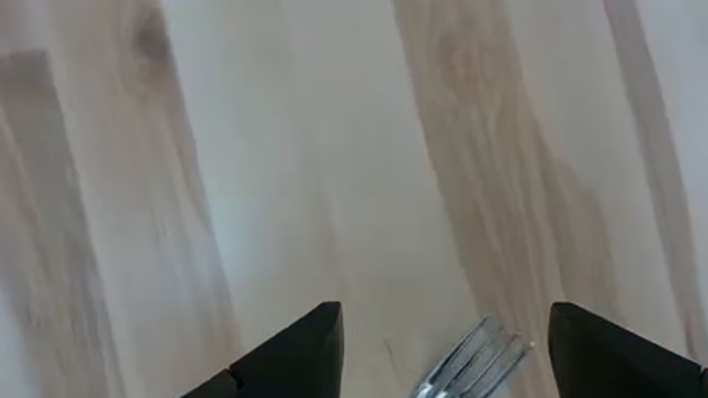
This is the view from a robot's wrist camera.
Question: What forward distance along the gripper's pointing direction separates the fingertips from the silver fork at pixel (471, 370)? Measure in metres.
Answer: 0.084

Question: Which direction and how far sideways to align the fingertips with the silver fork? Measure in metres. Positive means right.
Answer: +0.018

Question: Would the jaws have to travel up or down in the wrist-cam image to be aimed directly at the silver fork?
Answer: down

